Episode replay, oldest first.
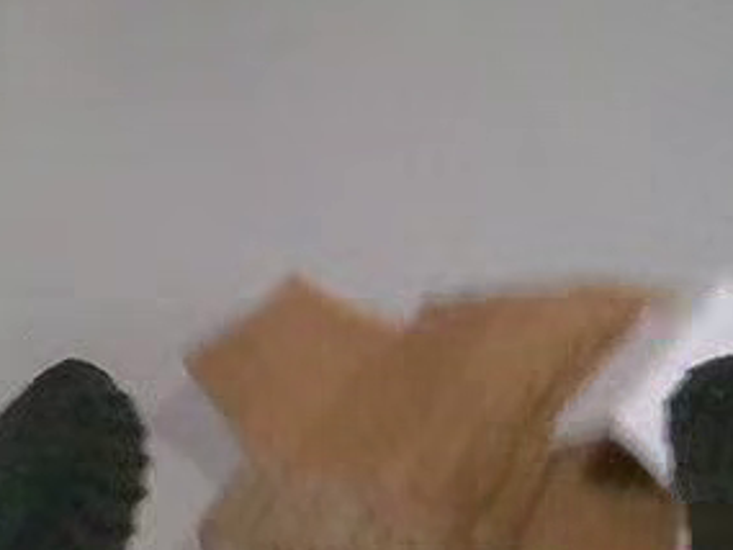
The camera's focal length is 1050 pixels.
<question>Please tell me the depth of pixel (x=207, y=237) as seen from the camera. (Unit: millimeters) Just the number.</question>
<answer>263</answer>
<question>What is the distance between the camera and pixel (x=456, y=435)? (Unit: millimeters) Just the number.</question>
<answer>184</answer>
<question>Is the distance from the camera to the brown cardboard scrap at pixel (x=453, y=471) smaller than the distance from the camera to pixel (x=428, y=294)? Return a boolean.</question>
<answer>true</answer>
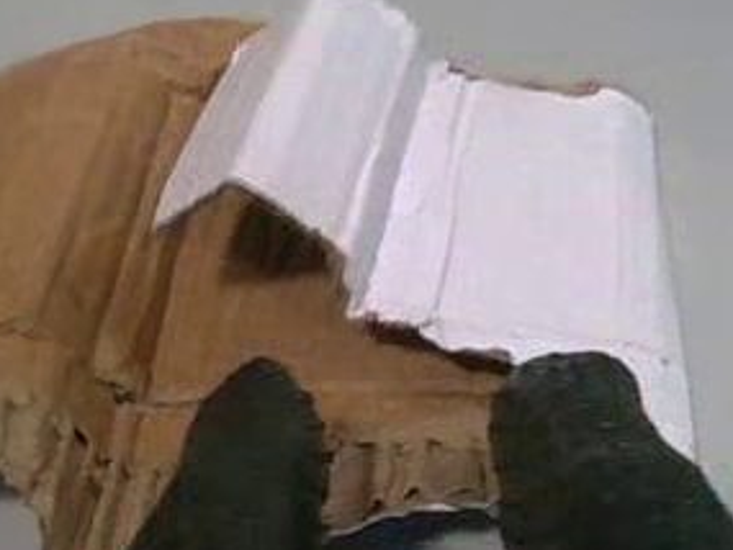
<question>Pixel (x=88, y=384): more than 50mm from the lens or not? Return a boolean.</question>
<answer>true</answer>
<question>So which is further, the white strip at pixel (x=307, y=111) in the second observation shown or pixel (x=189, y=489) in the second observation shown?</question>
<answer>white strip at pixel (x=307, y=111) in the second observation shown</answer>
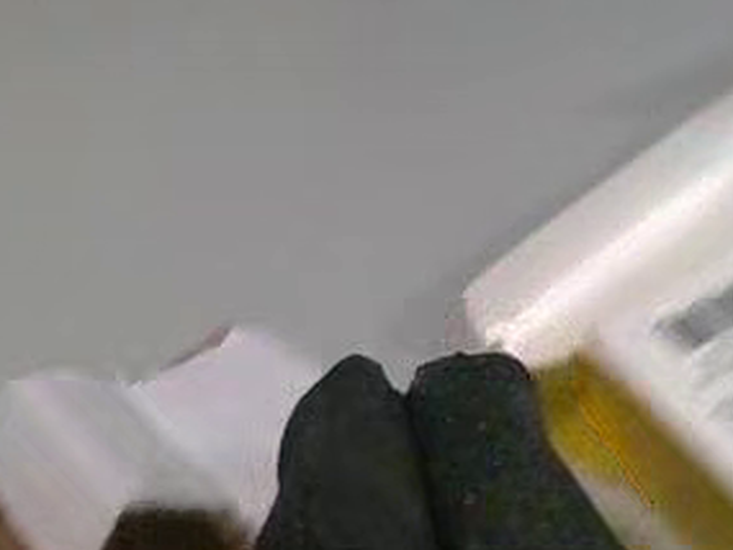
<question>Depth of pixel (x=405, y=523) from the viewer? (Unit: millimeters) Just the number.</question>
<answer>68</answer>
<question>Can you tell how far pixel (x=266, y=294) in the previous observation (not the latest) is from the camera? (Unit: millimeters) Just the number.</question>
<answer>133</answer>
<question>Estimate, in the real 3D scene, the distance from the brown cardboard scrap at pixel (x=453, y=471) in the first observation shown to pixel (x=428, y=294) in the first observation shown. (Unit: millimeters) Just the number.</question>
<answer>61</answer>
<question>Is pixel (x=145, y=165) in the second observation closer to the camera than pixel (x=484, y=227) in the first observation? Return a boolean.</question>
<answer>true</answer>
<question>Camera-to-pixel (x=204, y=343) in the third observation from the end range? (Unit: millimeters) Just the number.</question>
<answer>227</answer>
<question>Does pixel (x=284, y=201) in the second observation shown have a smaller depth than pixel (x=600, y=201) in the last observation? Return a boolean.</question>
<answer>true</answer>
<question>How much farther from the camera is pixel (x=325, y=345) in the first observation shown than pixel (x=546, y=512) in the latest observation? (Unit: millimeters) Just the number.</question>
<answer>148</answer>
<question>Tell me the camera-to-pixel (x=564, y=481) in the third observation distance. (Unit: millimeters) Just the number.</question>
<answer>72</answer>
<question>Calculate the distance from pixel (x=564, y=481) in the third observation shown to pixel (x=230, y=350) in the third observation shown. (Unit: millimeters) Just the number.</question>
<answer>103</answer>
